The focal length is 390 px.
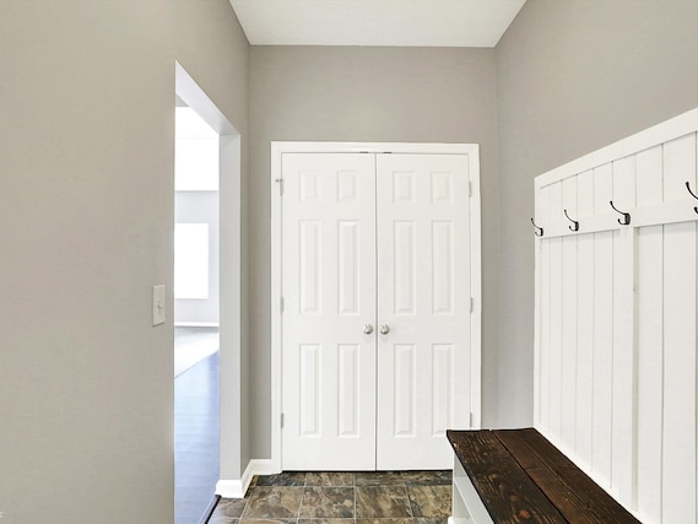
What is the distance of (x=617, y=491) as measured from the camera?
4.11ft

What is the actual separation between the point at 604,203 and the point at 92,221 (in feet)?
5.16

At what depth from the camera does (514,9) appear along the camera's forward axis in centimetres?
213

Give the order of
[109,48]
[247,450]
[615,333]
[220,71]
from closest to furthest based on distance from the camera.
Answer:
[109,48] → [615,333] → [220,71] → [247,450]

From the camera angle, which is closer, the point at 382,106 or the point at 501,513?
the point at 501,513

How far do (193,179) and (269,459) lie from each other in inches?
187

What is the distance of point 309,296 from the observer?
2.48 meters

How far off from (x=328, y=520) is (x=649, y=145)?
2.13 meters

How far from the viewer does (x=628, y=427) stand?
1.22 metres

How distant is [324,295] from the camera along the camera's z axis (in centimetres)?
247

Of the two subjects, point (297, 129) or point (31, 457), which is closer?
point (31, 457)

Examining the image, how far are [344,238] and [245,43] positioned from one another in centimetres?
133

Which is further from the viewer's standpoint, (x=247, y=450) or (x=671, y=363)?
(x=247, y=450)

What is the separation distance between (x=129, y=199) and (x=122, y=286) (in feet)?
0.82

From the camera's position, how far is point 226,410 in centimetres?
226

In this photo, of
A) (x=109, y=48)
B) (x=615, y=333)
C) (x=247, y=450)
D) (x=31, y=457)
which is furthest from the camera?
(x=247, y=450)

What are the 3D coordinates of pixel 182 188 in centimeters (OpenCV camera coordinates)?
(-259, -114, 616)

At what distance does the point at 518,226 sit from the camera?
7.16 feet

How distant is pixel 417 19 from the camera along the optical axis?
2.21 metres

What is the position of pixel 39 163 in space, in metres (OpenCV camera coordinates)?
(-0.62, -0.20, 0.81)

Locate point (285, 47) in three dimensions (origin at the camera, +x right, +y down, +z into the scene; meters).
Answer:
(-0.40, -1.35, 2.49)

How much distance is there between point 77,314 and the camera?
3.03 feet

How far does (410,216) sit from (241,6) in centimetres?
149
